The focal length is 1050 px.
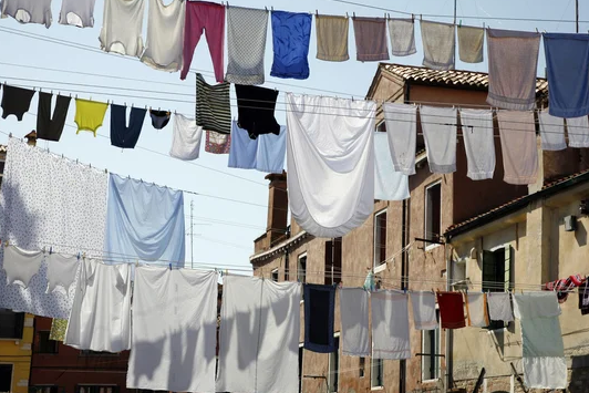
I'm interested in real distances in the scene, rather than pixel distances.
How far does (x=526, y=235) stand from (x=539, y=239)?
0.73 m

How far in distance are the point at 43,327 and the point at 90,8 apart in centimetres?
3113

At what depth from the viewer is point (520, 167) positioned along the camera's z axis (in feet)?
63.2

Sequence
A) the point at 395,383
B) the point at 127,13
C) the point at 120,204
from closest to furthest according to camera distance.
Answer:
the point at 127,13 → the point at 120,204 → the point at 395,383

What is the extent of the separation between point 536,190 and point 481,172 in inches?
105

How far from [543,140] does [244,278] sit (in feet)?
20.2

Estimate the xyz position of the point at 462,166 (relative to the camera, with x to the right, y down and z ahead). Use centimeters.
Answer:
(401, -71, 2519)

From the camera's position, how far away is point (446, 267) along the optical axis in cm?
2474

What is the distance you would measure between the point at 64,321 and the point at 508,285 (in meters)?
11.1

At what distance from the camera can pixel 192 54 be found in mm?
17509

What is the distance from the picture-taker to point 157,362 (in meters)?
19.3

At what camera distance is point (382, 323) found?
20.3 metres

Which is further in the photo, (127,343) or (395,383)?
(395,383)

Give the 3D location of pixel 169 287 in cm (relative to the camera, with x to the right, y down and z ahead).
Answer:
(-231, 169, 1958)

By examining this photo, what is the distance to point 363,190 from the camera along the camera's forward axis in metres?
18.8

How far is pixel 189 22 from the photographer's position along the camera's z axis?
685 inches

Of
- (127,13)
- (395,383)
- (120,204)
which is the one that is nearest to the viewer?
(127,13)

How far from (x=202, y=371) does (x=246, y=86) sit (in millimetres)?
5307

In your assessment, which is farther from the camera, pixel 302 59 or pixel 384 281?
pixel 384 281

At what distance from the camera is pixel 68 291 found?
20.0m

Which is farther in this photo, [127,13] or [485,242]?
[485,242]

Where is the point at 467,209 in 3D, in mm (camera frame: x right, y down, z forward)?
(4101, 314, 24946)

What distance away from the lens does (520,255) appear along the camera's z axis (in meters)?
21.6
